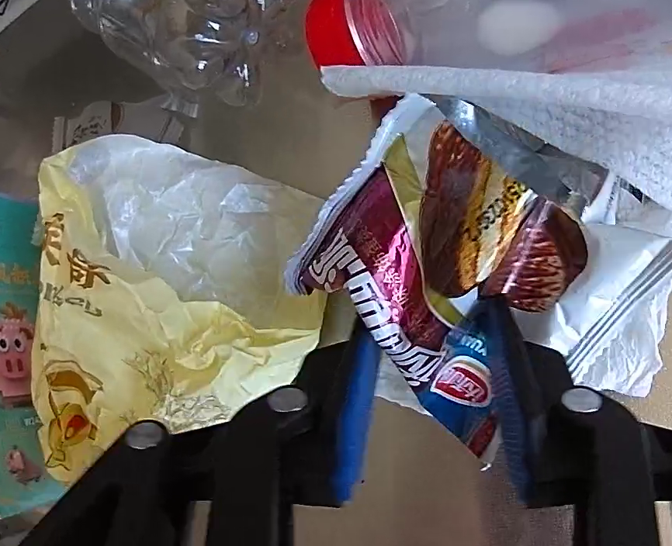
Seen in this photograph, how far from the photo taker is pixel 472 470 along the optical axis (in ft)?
0.48

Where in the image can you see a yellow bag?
(167, 274)

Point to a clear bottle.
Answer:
[181,12]

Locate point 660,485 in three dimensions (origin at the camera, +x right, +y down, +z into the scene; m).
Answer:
(0.053, 0.040, 0.064)

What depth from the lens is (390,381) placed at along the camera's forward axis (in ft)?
0.50

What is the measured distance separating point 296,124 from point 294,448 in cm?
12.6

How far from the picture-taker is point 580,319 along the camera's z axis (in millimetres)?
111

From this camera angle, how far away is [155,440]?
0.08m

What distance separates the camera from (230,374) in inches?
5.18

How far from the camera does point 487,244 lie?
10.5 cm

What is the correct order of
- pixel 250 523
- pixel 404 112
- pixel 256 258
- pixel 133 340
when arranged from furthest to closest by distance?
pixel 256 258, pixel 133 340, pixel 404 112, pixel 250 523

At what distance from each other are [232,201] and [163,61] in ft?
0.18

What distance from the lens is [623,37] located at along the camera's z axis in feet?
0.30

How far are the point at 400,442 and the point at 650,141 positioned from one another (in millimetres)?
121

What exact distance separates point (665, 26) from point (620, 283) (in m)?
0.07

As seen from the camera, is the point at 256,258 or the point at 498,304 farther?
the point at 256,258

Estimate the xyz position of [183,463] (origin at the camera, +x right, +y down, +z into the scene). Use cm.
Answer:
(-2.9, 3.6, 8.1)

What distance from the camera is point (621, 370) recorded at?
0.13 metres

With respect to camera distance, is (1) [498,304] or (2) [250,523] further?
(1) [498,304]
